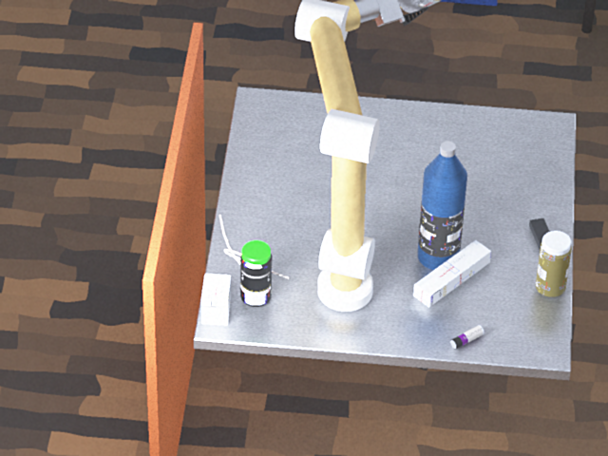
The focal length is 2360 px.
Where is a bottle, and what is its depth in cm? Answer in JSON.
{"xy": [442, 208], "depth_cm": 472.3}
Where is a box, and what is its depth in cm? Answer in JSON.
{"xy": [452, 274], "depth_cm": 479.7}
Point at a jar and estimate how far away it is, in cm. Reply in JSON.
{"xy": [553, 264], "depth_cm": 473.1}
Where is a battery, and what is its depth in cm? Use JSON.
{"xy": [466, 336], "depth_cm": 469.8}
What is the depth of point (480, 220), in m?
4.956
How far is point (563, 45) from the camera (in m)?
6.361
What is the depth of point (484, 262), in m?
4.850
